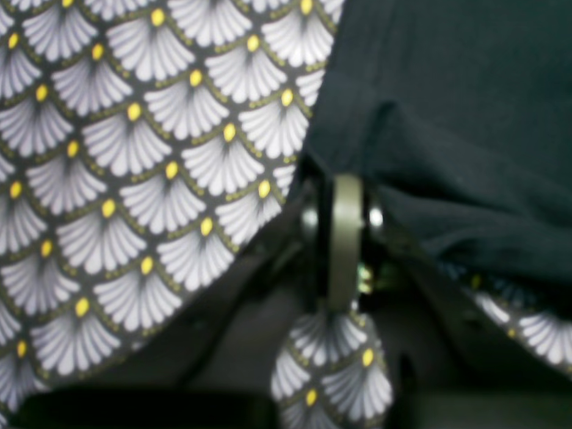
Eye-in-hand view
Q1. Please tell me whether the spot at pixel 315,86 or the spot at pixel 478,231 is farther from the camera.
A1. spot at pixel 315,86

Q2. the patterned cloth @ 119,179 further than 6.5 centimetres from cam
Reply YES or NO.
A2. YES

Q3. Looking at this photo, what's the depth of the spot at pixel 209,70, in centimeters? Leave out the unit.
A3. 14.5

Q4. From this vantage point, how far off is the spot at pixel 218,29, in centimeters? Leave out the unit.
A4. 14.5

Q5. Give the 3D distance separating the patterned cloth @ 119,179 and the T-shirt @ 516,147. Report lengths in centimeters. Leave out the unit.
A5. 16.8

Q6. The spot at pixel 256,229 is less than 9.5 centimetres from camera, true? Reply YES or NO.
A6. NO

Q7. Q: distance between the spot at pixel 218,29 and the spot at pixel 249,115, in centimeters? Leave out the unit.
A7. 3.8

